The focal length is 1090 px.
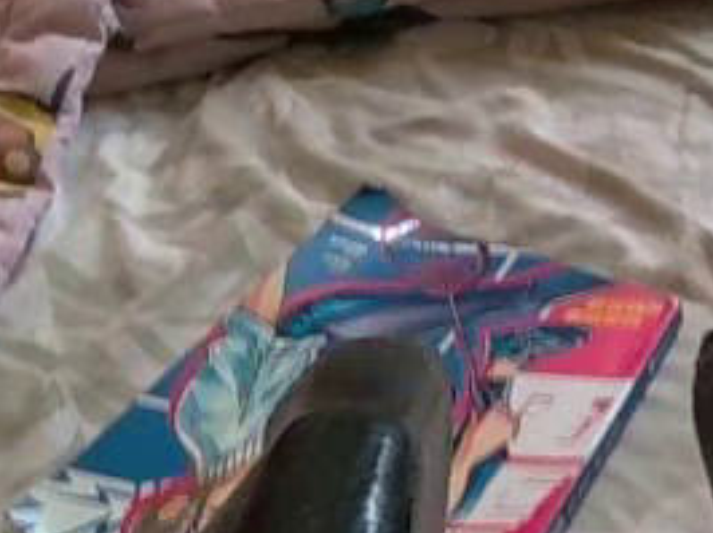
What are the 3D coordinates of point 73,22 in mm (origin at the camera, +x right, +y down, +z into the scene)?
(-120, -105, 511)

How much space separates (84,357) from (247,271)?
6.8cm

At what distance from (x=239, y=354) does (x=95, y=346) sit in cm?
5.4

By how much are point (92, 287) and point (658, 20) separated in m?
0.340

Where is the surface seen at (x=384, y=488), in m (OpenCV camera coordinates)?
(0.002, 0.014, 0.068)

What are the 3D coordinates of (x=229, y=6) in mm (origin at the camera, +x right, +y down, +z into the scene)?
(-58, -122, 542)

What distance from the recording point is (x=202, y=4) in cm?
54.1

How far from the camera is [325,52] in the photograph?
56.3cm

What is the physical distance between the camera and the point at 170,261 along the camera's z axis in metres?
0.431

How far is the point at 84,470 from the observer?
0.336 metres

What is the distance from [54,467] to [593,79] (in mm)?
323

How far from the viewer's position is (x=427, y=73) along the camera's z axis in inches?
21.46

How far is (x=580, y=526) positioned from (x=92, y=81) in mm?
322

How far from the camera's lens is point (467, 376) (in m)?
0.359

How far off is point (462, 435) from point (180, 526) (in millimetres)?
89

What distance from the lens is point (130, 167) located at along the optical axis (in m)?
0.489

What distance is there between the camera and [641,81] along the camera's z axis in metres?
0.532

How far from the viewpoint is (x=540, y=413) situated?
344 millimetres
